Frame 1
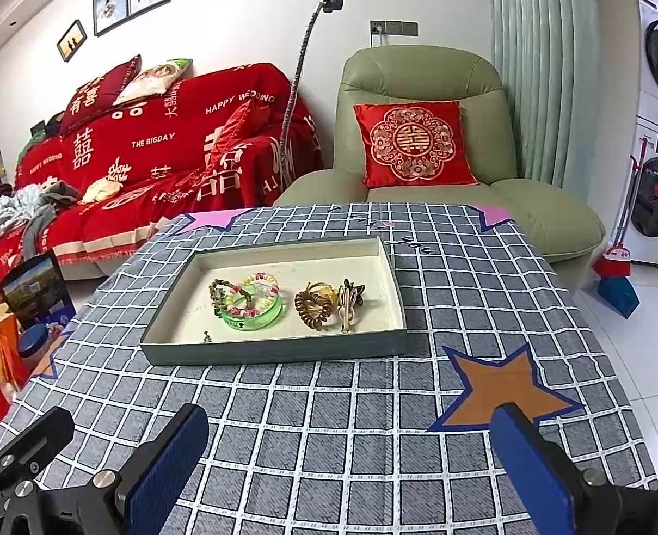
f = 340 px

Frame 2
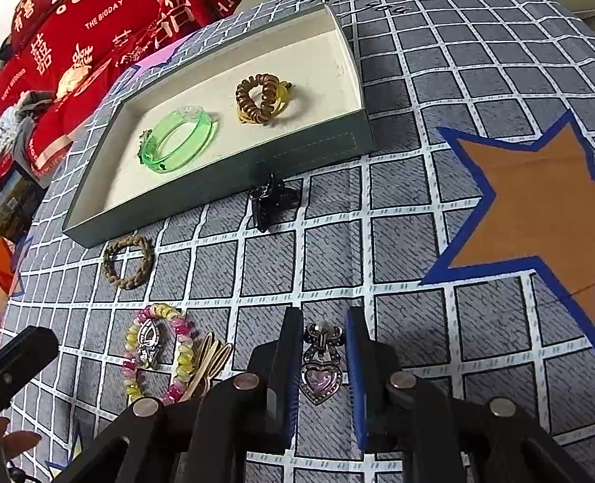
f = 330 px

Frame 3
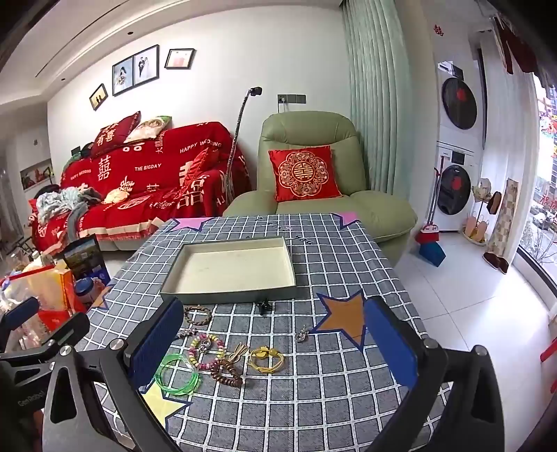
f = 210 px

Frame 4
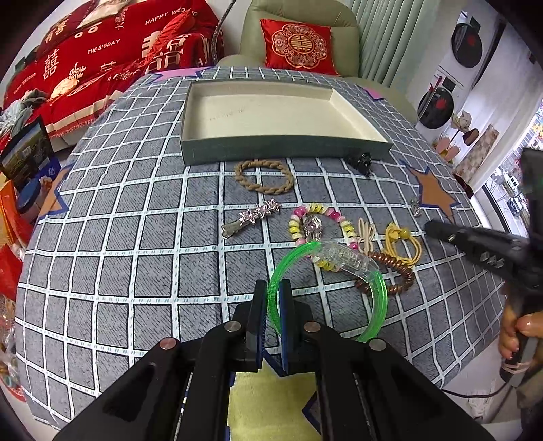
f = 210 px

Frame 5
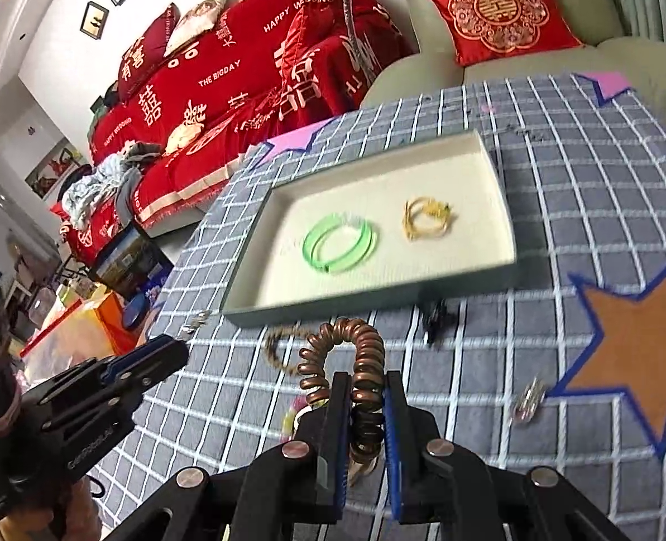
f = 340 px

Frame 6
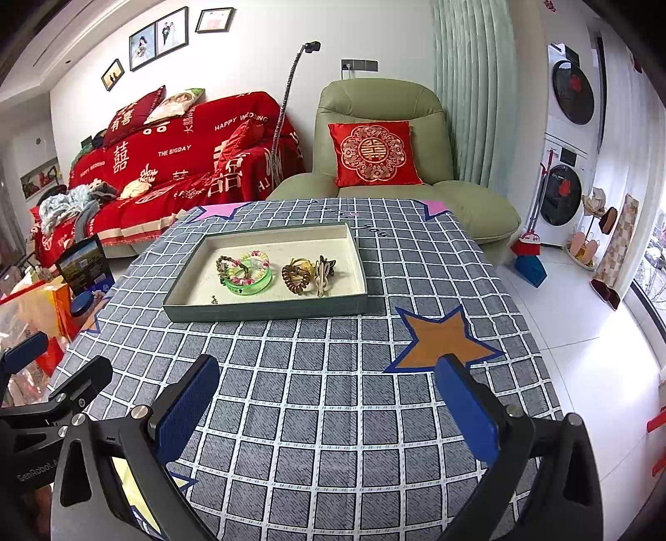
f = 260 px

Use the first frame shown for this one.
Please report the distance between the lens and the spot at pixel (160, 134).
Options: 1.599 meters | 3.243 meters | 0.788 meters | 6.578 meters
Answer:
1.599 meters
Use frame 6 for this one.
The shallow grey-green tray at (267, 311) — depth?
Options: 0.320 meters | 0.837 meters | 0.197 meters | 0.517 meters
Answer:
0.320 meters
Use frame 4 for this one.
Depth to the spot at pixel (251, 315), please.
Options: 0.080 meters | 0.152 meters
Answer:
0.080 meters
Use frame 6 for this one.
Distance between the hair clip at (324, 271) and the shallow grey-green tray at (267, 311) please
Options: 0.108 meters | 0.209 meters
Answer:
0.108 meters
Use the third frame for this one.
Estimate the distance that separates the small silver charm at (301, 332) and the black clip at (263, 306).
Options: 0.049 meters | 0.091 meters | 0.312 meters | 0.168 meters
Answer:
0.091 meters
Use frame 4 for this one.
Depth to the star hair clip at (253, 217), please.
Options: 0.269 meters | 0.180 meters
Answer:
0.180 meters
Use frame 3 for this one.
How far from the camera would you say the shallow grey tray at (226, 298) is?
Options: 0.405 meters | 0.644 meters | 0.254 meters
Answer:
0.405 meters
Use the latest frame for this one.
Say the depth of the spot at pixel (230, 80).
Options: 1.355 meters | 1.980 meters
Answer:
1.355 meters
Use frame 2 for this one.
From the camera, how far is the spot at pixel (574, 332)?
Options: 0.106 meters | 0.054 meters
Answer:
0.106 meters
